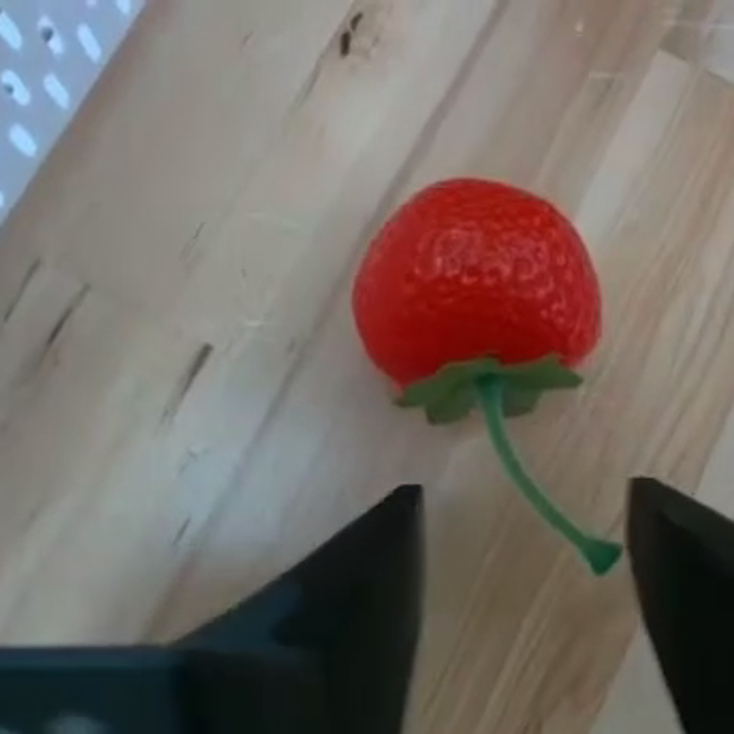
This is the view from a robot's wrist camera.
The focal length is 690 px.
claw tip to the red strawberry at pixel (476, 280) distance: 0.037 metres
